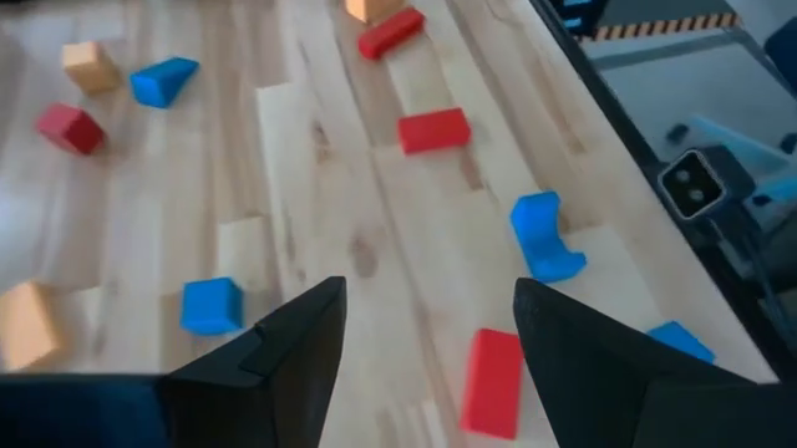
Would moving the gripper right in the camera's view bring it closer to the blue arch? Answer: yes
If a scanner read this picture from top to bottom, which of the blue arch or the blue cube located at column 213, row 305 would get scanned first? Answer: the blue arch
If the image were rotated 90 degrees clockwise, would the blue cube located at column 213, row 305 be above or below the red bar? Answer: above
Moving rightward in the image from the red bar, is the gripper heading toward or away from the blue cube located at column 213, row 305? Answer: away from
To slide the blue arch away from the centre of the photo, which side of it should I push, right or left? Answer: left
